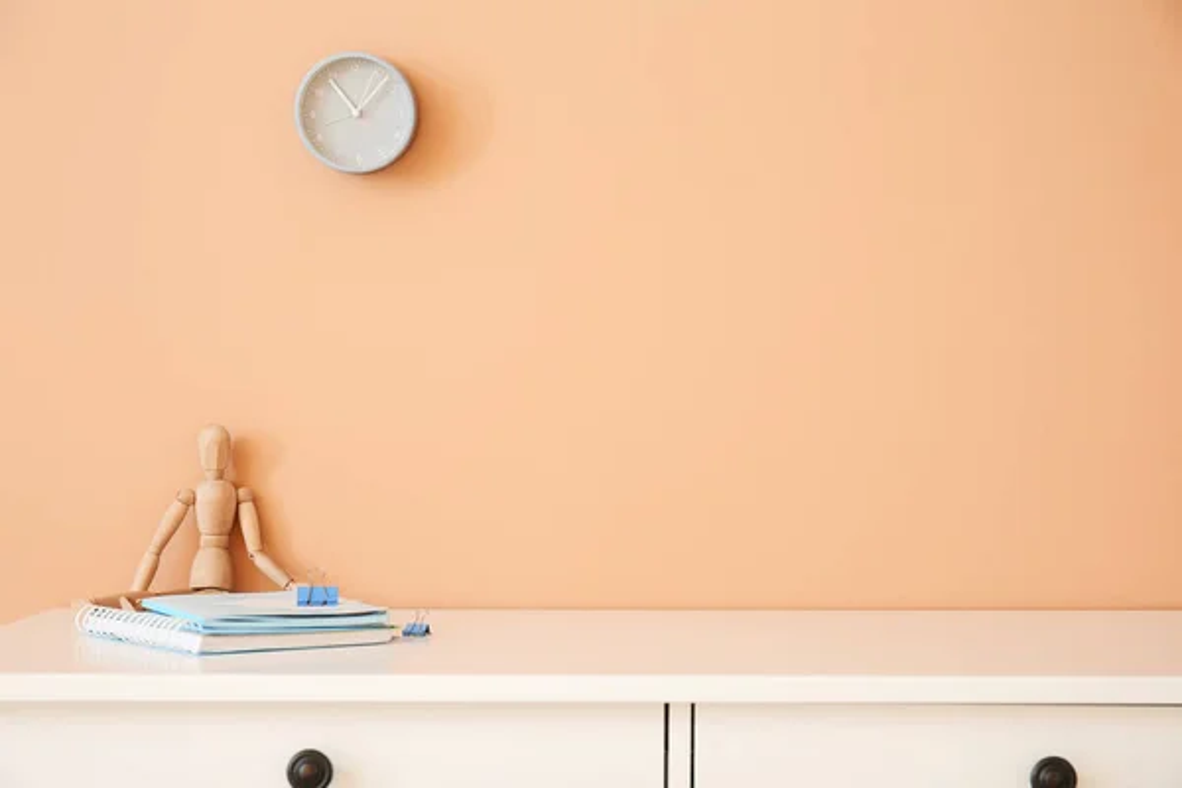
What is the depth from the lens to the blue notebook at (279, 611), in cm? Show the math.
Opposite edges: (153, 613), (374, 605)
Real size across the line of sight ≈ 24.0 cm
Apparent size = √((374 - 153)² + (613 - 605)²) = 221 px
Focal length ≈ 1140 px
Depth = focal length × real size / apparent size = 1140 × 24.0 / 221 = 123.8 cm
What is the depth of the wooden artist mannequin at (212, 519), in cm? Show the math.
Opposite edges: (211, 425), (211, 589)
Real size across the line of sight ≈ 23.5 cm
Apparent size = 589 - 425 = 164 px
Depth = focal length × real size / apparent size = 1140 × 23.5 / 164 = 163.4 cm
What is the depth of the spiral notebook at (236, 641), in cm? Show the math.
Opposite edges: (74, 619), (393, 641)
Real size across the line of sight ≈ 34.4 cm
Apparent size = √((393 - 74)² + (641 - 619)²) = 320 px
Depth = focal length × real size / apparent size = 1140 × 34.4 / 320 = 122.5 cm
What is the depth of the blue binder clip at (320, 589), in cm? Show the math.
Opposite edges: (292, 589), (339, 589)
Real size across the line of sight ≈ 5.4 cm
Apparent size = 339 - 292 = 47 px
Depth = focal length × real size / apparent size = 1140 × 5.4 / 47 = 131.0 cm
